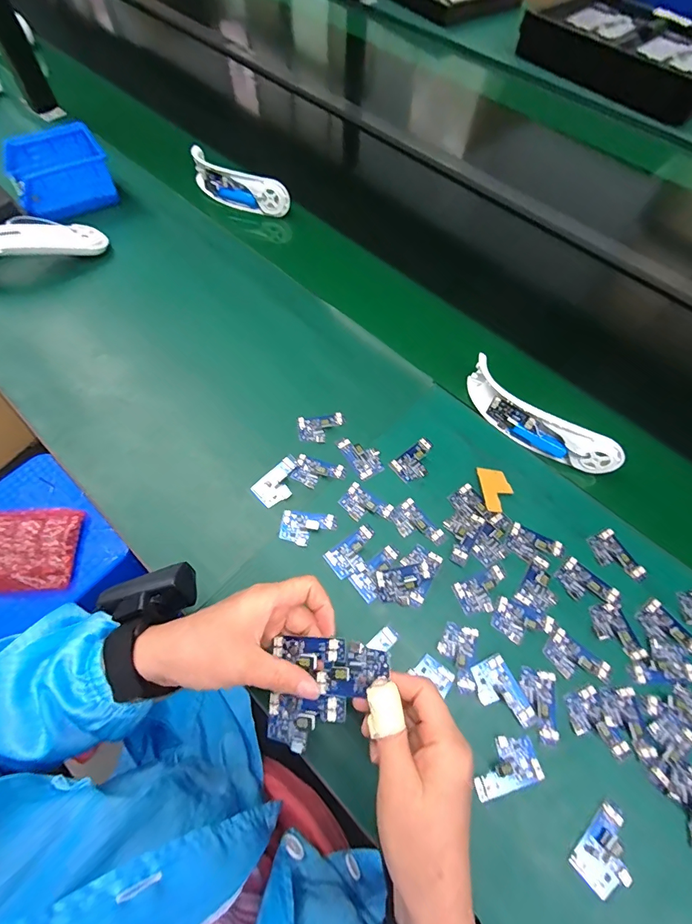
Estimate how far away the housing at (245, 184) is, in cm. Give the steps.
Edges: (194, 168), (289, 210)
Real size ≈ 17.0 cm
Size in the image = √((289 − 194)² + (210 − 168)²) = 104 px
Focal length ≈ 400 px
Depth = focal length × real size ÷ size in the image = 400 × 17.0 ÷ 104 = 65.4 cm
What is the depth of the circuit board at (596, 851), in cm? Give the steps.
Edges: (603, 802), (603, 901)
Real size ≈ 7.7 cm
Size in the image = 901 − 802 = 99 px
Depth = focal length × real size ÷ size in the image = 400 × 7.7 ÷ 99 = 31.1 cm
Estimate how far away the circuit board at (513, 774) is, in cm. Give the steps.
Edges: (474, 786), (539, 761)
Real size ≈ 5.9 cm
Size in the image = √((539 − 474)² + (786 − 761)²) = 70 px
Depth = focal length × real size ÷ size in the image = 400 × 5.9 ÷ 70 = 33.7 cm
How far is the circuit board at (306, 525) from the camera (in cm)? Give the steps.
Edges: (280, 522), (336, 528)
Real size ≈ 5.8 cm
Size in the image = √((336 − 280)² + (528 − 522)²) = 56 px
Depth = focal length × real size ÷ size in the image = 400 × 5.8 ÷ 56 = 41.4 cm
